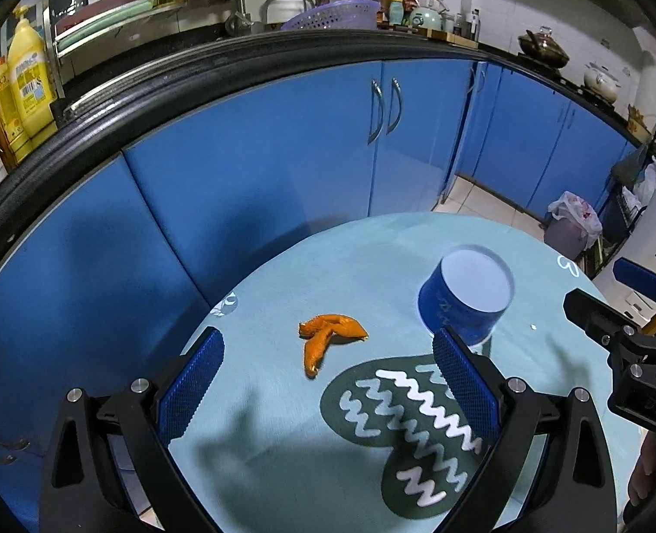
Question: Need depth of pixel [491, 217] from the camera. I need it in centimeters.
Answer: Close to 119.5 centimeters.

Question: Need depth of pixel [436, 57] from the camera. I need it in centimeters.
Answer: I'd say 43.3 centimeters.

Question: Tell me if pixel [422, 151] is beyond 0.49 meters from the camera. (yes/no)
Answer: Yes

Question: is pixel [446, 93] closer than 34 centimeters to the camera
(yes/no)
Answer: No

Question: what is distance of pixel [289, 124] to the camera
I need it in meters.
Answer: It's 0.259 meters away.

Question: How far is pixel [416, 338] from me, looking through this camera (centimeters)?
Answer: The camera is 21.2 centimeters from pixel [416, 338].

